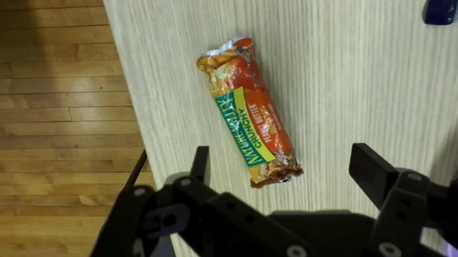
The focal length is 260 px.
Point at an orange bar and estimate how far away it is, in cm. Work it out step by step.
Location: (252, 121)
Endpoints: (221, 45), (274, 183)
Size in pixels = sqrt((274 - 221)^2 + (183 - 45)^2) = 148 px
Real size ≈ 12.2 cm
Depth = focal length * real size / size in pixels = 260 * 12.2 / 148 = 21.4 cm
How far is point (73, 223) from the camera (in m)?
1.389
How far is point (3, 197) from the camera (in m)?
1.341
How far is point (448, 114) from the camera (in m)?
0.220
